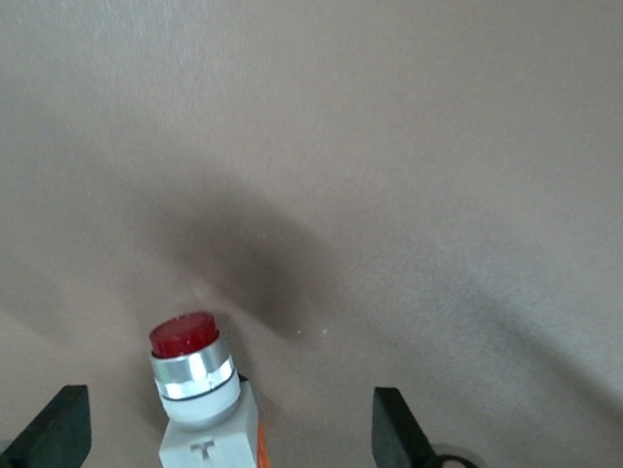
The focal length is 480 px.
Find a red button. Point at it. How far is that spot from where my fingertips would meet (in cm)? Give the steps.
Where the fingertips would meet: pixel (231, 414), depth ≈ 16.4 cm
Red button: pixel (189, 332), depth ≈ 16.2 cm
Ahead = object depth - fingertip depth = 16.2 - 16.4 = -0.2 cm
Right of the fingertips ≈ -1.4 cm
Down from the fingertips ≈ -2.8 cm
Distance = √(ahead² + right² + down²) = √((-0.2)² + (-1.4)² + (-2.8)²) = 3.1 cm
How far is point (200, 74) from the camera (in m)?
0.168
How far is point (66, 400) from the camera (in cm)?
13.9
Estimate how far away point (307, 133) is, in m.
0.172
